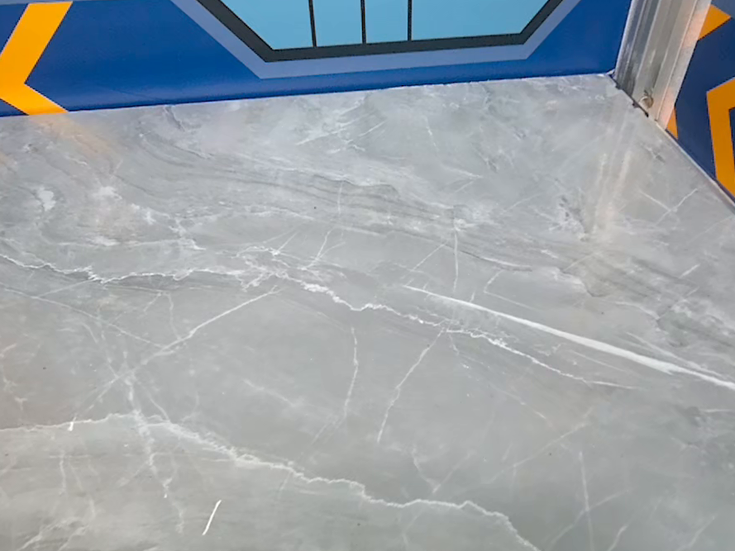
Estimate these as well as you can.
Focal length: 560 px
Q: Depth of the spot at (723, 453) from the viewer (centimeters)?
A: roughly 19.3 cm
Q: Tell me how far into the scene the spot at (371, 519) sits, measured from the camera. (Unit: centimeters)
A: roughly 18.4 cm
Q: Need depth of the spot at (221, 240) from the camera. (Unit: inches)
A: roughly 11.5 in
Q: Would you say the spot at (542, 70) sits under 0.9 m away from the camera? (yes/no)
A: yes
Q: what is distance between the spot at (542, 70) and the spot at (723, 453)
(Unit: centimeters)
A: roughly 34.9 cm
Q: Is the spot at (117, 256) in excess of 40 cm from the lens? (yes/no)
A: no
